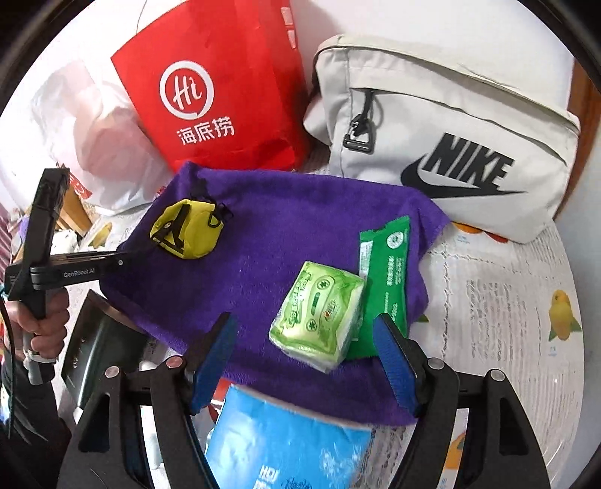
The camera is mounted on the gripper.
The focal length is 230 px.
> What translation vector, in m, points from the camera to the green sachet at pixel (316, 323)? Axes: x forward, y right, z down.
0.161, 0.008, 0.048
